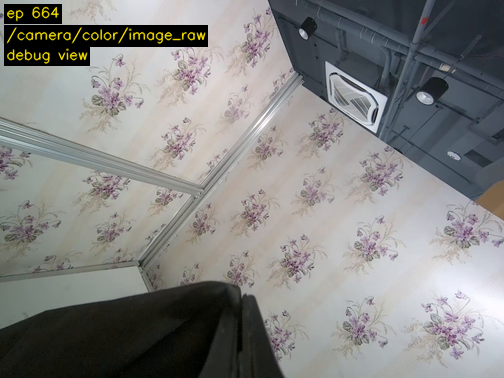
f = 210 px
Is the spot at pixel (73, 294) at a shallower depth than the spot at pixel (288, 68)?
yes
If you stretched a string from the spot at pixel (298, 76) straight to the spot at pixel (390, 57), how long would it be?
Around 207.1cm.
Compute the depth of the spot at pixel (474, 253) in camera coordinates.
54.8cm from the camera.
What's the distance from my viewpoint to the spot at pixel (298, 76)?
Looks like 77.8cm.
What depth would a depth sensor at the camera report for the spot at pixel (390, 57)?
About 220.0cm from the camera.
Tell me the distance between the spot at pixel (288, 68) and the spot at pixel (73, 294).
Around 95.0cm, point to point.
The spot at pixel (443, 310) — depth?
About 55.1cm from the camera.
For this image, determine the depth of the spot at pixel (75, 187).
Approximately 53.5cm.
